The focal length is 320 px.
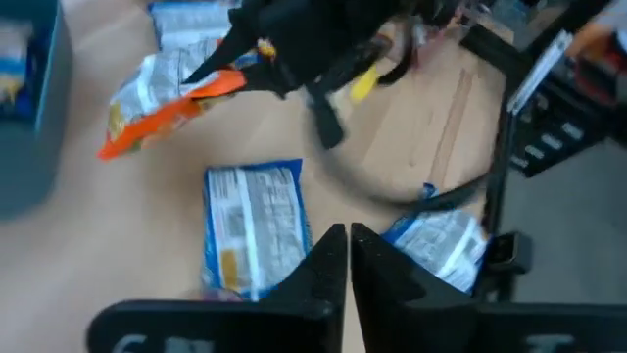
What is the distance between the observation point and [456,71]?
595mm

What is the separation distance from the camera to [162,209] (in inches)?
12.84

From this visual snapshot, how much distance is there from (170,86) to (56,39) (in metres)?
0.14

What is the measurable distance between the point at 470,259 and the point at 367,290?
0.33 m

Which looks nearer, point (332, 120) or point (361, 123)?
point (332, 120)

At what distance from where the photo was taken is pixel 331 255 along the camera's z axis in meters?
0.08

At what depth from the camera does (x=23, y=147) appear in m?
0.24

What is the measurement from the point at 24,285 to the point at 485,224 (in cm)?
52.0

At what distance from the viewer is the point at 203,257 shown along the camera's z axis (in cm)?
31.7

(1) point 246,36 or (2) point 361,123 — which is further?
(2) point 361,123

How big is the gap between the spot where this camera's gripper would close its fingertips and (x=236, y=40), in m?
0.19

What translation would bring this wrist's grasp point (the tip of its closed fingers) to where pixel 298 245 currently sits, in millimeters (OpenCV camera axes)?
(-29, 49, 220)

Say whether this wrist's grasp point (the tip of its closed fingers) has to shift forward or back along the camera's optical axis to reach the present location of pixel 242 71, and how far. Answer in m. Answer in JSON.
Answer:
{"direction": "forward", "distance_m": 0.145}

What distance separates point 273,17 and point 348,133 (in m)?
0.25

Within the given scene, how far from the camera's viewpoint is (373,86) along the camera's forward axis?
1.656 feet

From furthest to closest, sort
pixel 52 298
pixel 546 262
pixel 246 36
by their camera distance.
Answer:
1. pixel 546 262
2. pixel 52 298
3. pixel 246 36

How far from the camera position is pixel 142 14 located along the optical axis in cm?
43.0

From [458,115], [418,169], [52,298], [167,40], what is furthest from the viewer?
[458,115]

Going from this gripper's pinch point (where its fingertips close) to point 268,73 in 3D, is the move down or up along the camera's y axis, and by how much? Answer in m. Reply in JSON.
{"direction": "up", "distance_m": 0.105}

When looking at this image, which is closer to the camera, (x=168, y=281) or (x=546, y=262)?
(x=168, y=281)

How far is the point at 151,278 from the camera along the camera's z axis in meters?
0.30

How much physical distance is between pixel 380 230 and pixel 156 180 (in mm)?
264

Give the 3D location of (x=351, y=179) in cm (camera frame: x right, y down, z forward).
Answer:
(4.5, 0.0, 41.4)

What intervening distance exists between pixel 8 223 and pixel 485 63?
768 mm

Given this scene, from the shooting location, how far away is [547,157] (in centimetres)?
72.5

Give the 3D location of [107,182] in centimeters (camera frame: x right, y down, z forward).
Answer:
(-21.4, 0.3, 32.1)

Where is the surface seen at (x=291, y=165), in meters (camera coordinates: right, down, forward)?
(-0.029, -0.017, 0.368)
